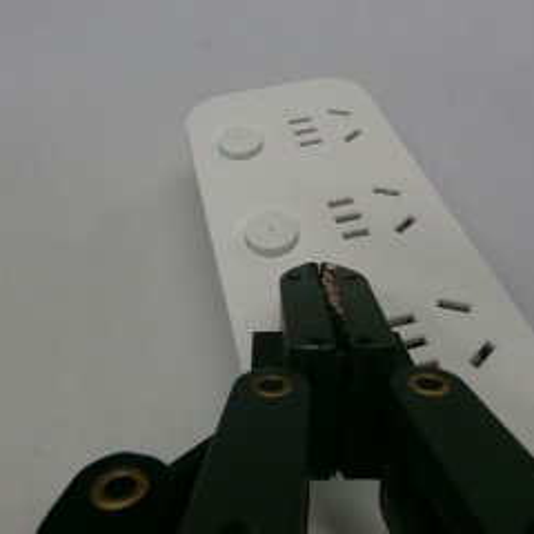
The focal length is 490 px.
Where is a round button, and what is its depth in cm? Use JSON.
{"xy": [272, 234], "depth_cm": 12.9}
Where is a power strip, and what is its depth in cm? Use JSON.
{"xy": [321, 194], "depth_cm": 14.1}
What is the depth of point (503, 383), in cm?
10.3
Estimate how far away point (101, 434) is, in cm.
13.1
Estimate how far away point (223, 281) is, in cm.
12.4
